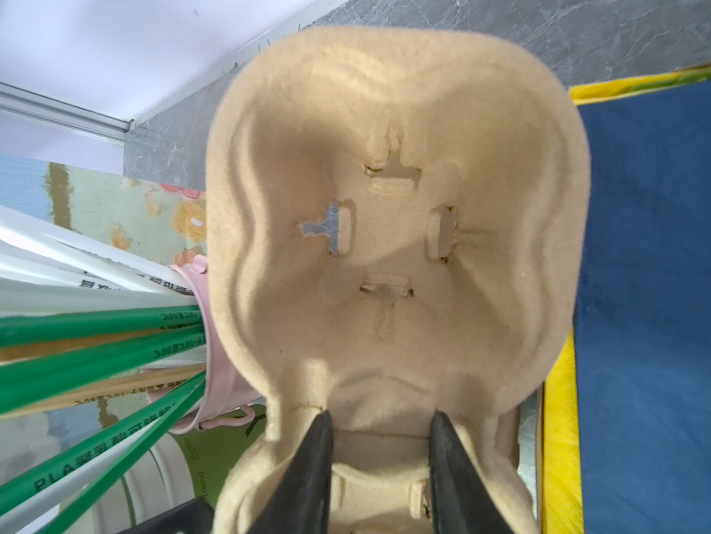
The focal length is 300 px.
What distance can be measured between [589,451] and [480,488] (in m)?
0.084

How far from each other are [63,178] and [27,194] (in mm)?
24

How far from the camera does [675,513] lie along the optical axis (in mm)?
100

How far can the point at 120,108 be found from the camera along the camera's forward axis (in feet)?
1.845

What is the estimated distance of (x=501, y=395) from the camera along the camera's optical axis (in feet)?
0.272

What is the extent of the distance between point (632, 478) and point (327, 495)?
4.43 inches

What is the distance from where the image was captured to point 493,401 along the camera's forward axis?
8.3cm

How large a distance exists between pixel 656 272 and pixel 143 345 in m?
0.197

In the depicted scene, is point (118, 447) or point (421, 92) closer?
point (421, 92)

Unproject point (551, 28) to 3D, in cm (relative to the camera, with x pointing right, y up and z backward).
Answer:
(11.3, 12.9, -16.4)

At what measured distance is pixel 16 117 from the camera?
53.7 cm

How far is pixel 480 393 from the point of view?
8.7 centimetres

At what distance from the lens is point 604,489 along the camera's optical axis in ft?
0.364

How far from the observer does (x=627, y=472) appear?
107 millimetres

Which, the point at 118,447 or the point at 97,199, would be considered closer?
the point at 118,447

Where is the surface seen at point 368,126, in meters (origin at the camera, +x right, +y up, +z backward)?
(0.004, 0.037, -0.084)

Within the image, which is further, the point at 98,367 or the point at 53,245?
the point at 53,245
